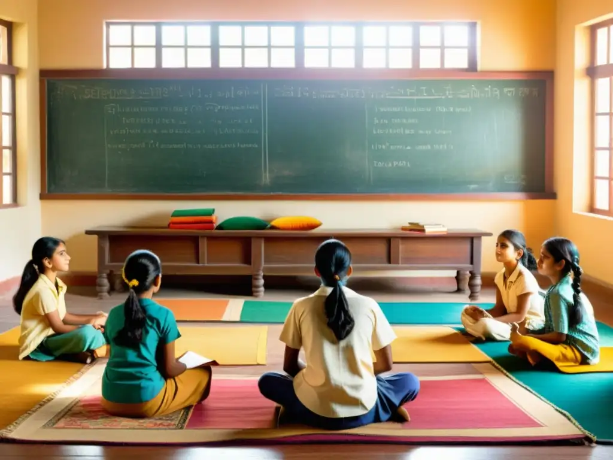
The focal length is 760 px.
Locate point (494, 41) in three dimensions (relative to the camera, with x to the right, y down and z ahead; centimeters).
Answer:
(176, -176, 712)

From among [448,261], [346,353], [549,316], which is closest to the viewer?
[346,353]

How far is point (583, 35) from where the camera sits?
22.1 feet

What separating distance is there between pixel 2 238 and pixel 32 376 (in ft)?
9.28

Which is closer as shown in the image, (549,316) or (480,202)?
(549,316)

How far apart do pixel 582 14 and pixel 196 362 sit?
4.70m

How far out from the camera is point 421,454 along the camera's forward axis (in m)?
2.97

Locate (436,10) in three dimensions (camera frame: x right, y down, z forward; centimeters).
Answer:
(121, -204, 709)

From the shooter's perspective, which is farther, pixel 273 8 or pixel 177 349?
pixel 273 8

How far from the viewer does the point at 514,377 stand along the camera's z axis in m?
4.03

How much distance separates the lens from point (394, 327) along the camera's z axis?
531cm

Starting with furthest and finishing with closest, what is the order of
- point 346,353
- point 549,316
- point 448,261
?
point 448,261 → point 549,316 → point 346,353

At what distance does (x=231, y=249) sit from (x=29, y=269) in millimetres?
2631

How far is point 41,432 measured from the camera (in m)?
3.18

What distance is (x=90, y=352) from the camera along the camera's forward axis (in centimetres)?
437

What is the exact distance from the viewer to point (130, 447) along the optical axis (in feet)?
9.96

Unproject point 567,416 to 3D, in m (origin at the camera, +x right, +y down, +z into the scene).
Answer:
(1.15, 0.82, 3.35)

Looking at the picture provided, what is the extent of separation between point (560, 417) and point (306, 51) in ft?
15.6

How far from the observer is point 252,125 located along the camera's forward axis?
7.17 meters

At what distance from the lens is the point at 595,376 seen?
404 centimetres

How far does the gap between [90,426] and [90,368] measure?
3.44 feet

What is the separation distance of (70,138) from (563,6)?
471cm
